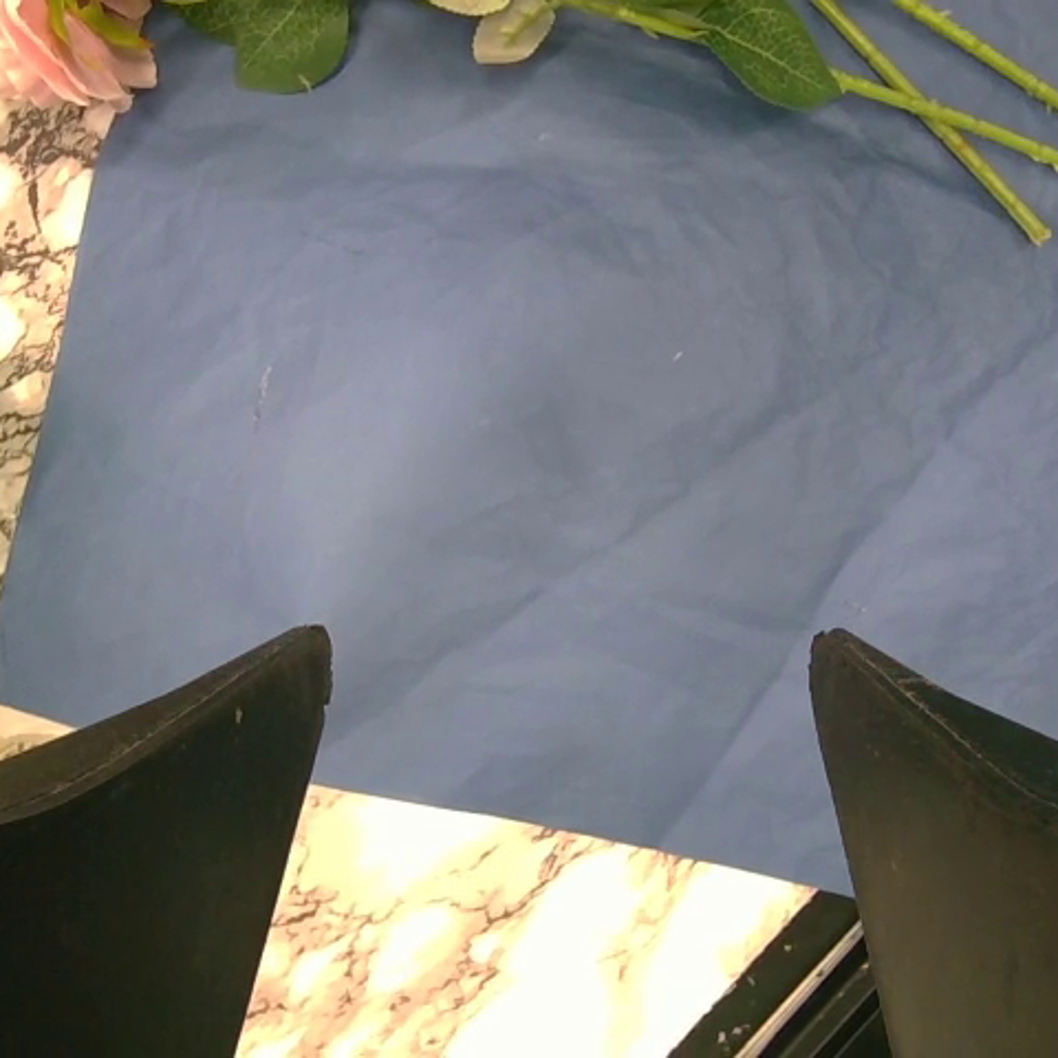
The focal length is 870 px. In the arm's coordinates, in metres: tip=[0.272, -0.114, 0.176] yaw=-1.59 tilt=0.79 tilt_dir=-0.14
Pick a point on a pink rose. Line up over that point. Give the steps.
Pink rose: pixel (47, 54)
Going straight down, the gripper lands at: (531, 552)
Offset right in the image ≈ -0.127 m
Offset up in the image ≈ 0.141 m
Image right, in the arm's axes = (cos(yaw), sin(yaw)) = (cos(-1.59), sin(-1.59)) = (-0.019, -1.000)
Image up, in the arm's axes = (-sin(yaw), cos(yaw)) = (1.000, -0.019)
Move = offset right * image right + offset up * image up = -0.127 * (-0.019, -1.000) + 0.141 * (1.000, -0.019) = (0.143, 0.124) m
Goal = tip + move = (0.272, -0.114) + (0.143, 0.124) = (0.415, 0.010) m
Length of the move = sqrt(0.143^2 + 0.124^2) = 0.189 m
Lined up already (within 0.02 m)? 0.189 >= 0.02, so no
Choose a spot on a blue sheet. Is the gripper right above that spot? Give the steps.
Blue sheet: pixel (580, 375)
Going straight down, the gripper lands at: (531, 552)
Offset right in the image ≈ 0.018 m
Offset up in the image ≈ 0.061 m
Image right, in the arm's axes = (cos(yaw), sin(yaw)) = (cos(-1.59), sin(-1.59)) = (-0.019, -1.000)
Image up, in the arm's axes = (-sin(yaw), cos(yaw)) = (1.000, -0.019)
Move = offset right * image right + offset up * image up = 0.018 * (-0.019, -1.000) + 0.061 * (1.000, -0.019) = (0.061, -0.019) m
Goal = tip + move = (0.272, -0.114) + (0.061, -0.019) = (0.333, -0.133) m
Length of the move = sqrt(0.061^2 + (-0.019)^2) = 0.064 m
Lined up (within 0.02 m)? 0.064 >= 0.02, so no
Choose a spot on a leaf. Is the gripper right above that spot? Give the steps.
Leaf: pixel (761, 38)
Going straight down, the gripper lands at: (531, 552)
Offset right in the image ≈ 0.072 m
Offset up in the image ≈ 0.162 m
Image right, in the arm's axes = (cos(yaw), sin(yaw)) = (cos(-1.59), sin(-1.59)) = (-0.019, -1.000)
Image up, in the arm's axes = (-sin(yaw), cos(yaw)) = (1.000, -0.019)
Move = offset right * image right + offset up * image up = 0.072 * (-0.019, -1.000) + 0.162 * (1.000, -0.019) = (0.161, -0.075) m
Goal = tip + move = (0.272, -0.114) + (0.161, -0.075) = (0.433, -0.189) m
Length of the move = sqrt(0.161^2 + (-0.075)^2) = 0.178 m
Lined up (within 0.02 m)? 0.178 >= 0.02, so no
